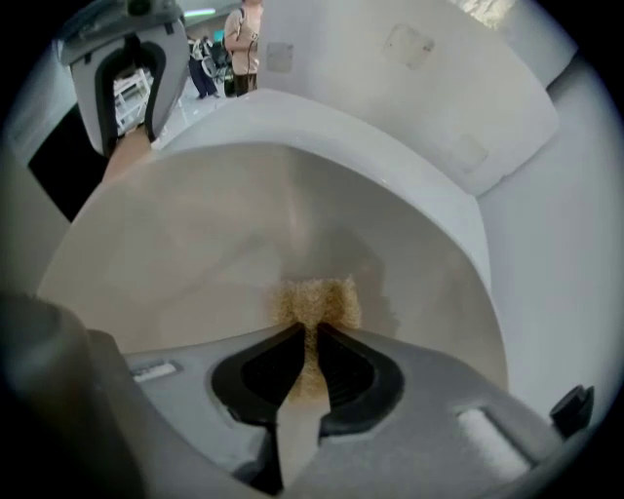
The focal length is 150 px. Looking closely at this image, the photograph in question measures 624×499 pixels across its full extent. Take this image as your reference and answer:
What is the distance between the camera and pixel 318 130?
0.149 meters

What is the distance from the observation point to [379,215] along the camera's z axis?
0.479 feet

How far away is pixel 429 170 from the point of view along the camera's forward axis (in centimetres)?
16.9

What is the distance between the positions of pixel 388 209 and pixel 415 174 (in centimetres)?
7.6

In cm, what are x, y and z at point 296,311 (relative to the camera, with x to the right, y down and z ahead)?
(-1.3, 5.0, 11.3)

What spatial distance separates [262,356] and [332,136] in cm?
21.2

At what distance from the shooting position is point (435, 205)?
0.148 meters

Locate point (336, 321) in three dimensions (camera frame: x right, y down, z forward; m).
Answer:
(0.019, 0.058, 0.111)

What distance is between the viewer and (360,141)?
6.14 inches

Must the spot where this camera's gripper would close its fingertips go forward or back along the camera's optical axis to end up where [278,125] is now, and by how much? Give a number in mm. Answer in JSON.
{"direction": "forward", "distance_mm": 35}

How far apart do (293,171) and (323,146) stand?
0.047 meters

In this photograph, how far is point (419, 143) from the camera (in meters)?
0.187

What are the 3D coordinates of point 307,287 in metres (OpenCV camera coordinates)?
(-0.005, 0.031, 0.118)

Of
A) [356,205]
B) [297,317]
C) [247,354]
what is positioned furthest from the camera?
[356,205]

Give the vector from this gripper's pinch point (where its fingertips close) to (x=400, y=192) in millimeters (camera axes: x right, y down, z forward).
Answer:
(107, -119, 43)

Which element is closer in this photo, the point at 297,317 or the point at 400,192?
the point at 297,317

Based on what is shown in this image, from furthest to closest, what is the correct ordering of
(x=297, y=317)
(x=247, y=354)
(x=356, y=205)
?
(x=356, y=205), (x=297, y=317), (x=247, y=354)

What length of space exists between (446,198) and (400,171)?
78 millimetres

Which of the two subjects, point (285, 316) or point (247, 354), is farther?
point (285, 316)

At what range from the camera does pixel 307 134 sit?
0.145 m

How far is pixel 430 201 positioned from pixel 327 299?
170mm

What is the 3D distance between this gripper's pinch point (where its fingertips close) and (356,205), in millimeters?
120

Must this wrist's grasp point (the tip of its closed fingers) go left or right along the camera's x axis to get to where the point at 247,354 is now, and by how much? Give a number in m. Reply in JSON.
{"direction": "left", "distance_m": 0.024}

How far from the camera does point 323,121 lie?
15.6cm

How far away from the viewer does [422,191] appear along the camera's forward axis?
5.96 inches

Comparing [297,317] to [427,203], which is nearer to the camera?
[297,317]

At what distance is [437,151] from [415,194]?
140 millimetres
